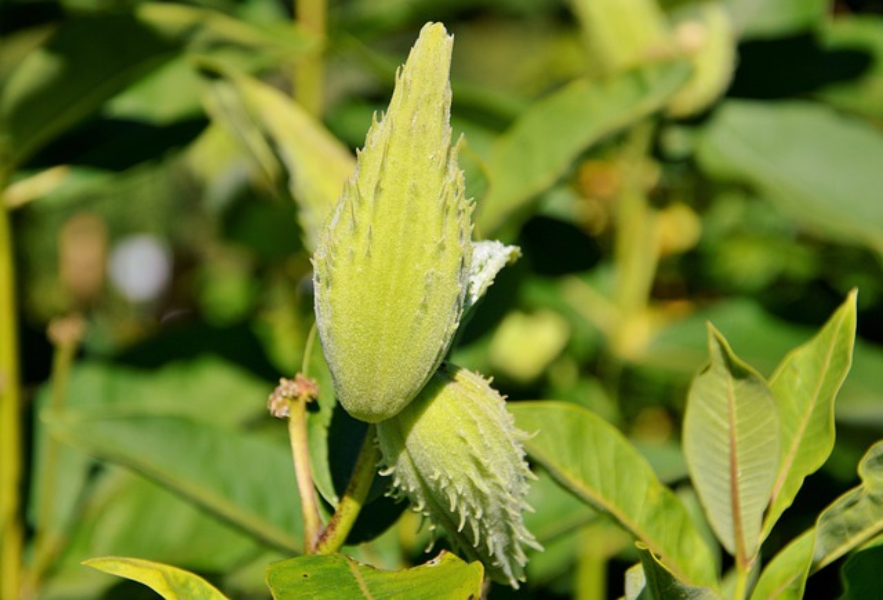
From the large spiky seed pod at x=396, y=247, how far is the plant stem at x=48, y=464, in cm? A rough figure will do. Don't use digits.
=> twenty-seven centimetres
How far from the smaller seed pod at x=462, y=469 is the green leaf at x=197, y=466, in cm? A rough figure will do. Don't use digits.
=> seventeen centimetres
Which of these is closer to the viewer: the green leaf at x=197, y=466 or the long pointed leaf at x=810, y=404?
=> the long pointed leaf
need width of the smaller seed pod at x=462, y=469
Give it in cm. A rough figure will do. Don't use digits.
=> three centimetres
Compared to 1.8 centimetres, is the large spiky seed pod at x=396, y=247 wider?
=> yes
So which is further, the plant stem at x=48, y=464 or the smaller seed pod at x=462, y=469?
=> the plant stem
How far does the large spiky seed pod at x=396, y=247 lie from the point of view of this shot, in cm? A rough figure will do. Don't use digits.
=> thirty-eight centimetres
